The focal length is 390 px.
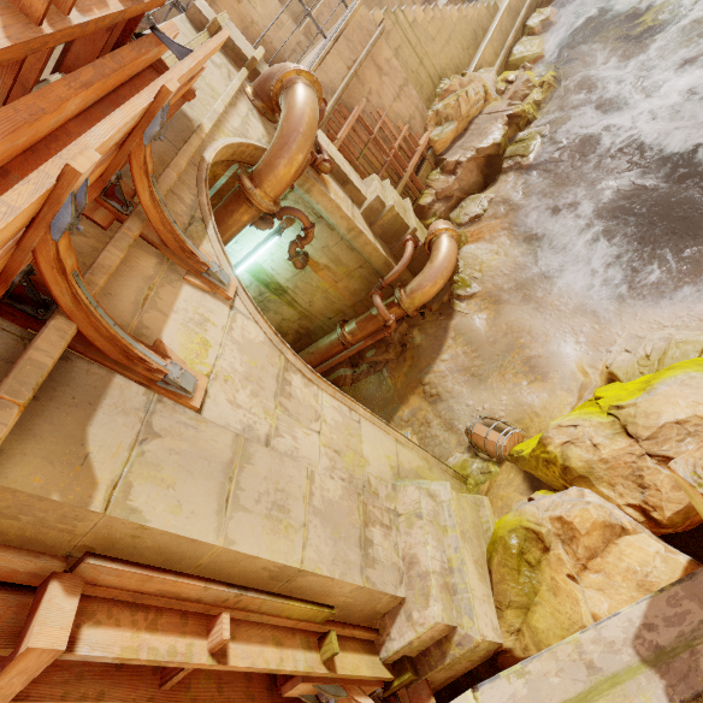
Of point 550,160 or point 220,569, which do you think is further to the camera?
point 550,160

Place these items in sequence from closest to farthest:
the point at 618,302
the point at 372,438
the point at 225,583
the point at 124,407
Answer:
the point at 124,407, the point at 225,583, the point at 372,438, the point at 618,302

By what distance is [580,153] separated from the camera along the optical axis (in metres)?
8.86

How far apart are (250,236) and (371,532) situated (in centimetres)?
569

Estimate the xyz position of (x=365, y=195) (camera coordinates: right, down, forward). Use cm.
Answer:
(27, -314, 774)

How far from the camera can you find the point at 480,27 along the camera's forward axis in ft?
37.6

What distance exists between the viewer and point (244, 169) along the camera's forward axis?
5.36m

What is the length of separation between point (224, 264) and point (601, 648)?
13.5ft

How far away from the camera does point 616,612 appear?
2.75 metres

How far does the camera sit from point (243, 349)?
10.5 feet

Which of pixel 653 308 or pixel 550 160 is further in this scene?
pixel 550 160

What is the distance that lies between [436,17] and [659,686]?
13422mm

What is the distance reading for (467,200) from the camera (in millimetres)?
9636

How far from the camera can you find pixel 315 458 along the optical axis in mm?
3300

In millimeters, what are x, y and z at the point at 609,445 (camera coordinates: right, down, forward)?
(2653, 973, 4016)

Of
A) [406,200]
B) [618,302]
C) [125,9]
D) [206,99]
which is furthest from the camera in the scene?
[406,200]

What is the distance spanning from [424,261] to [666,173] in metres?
4.78

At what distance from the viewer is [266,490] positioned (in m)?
2.48

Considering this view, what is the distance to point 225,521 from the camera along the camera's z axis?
216cm

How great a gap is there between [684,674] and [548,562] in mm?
1053

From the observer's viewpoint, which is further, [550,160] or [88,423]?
[550,160]

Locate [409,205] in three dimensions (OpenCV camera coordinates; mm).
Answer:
(1282, -3236, 8526)

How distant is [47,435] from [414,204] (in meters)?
9.56
